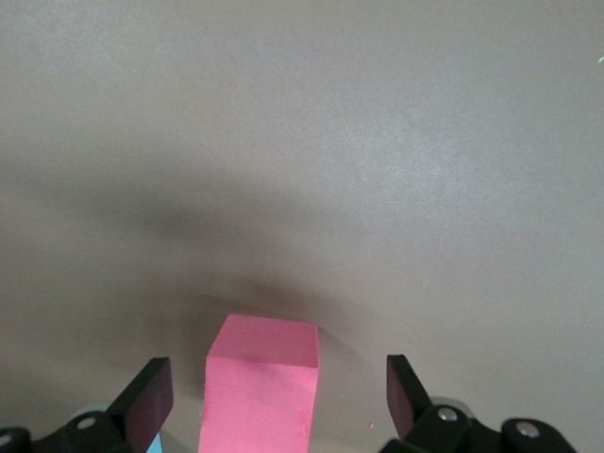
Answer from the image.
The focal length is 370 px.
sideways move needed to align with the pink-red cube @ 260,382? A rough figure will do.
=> 1 cm to the left.
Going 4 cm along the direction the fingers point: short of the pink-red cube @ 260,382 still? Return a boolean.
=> False
